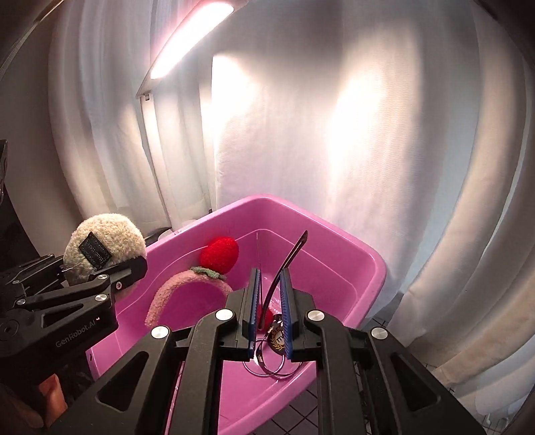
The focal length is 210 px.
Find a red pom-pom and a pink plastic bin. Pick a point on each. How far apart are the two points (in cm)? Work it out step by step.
Red pom-pom: at (219, 254), depth ≈ 30.1 cm
Pink plastic bin: at (364, 254), depth ≈ 24.0 cm
Offset in the image plane ≈ 19.8 cm
Depth offset = 30.1 - 24.0 = 6.1 cm
Total distance = √(offset in the image plane² + depth offset²) = √(19.8² + 6.1²) = 20.7 cm
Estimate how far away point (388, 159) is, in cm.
16.5
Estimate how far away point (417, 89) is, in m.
0.104
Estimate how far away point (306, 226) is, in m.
0.306
